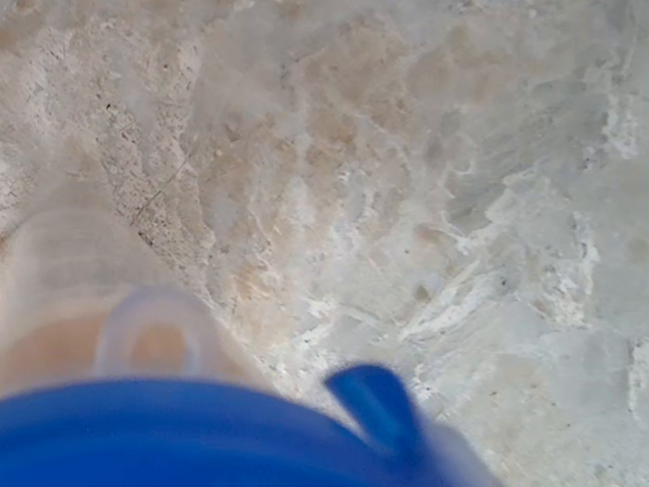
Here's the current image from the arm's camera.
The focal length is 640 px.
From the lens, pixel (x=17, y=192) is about 17cm away.
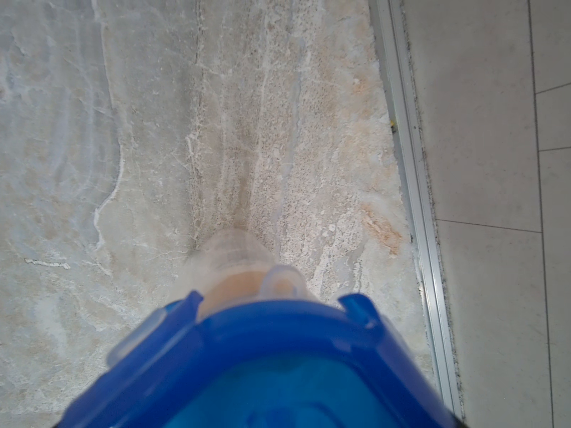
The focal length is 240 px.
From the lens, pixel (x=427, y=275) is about 30cm away.
